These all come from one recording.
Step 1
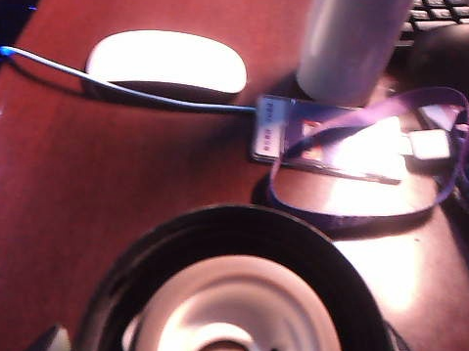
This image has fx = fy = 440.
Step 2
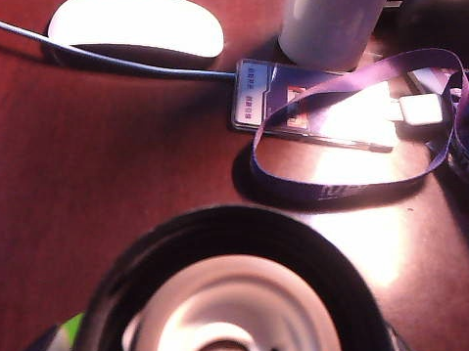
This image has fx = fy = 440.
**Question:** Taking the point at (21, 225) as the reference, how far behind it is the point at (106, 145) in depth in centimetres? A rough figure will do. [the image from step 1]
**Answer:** ~4 centimetres

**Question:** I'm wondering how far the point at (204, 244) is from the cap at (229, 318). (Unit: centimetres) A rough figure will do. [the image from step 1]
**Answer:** ~2 centimetres

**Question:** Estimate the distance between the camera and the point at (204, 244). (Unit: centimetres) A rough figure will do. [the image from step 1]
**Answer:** ~11 centimetres

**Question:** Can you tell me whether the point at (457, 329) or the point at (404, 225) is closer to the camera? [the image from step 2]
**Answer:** the point at (457, 329)

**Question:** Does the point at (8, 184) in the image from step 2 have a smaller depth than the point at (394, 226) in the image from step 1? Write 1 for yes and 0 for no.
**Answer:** 1

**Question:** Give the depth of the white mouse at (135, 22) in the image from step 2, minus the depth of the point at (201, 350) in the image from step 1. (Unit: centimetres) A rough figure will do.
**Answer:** 20 centimetres

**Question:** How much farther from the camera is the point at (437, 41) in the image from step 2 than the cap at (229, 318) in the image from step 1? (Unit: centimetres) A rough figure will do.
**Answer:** 22 centimetres

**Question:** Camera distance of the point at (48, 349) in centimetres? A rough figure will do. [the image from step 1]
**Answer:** ~9 centimetres

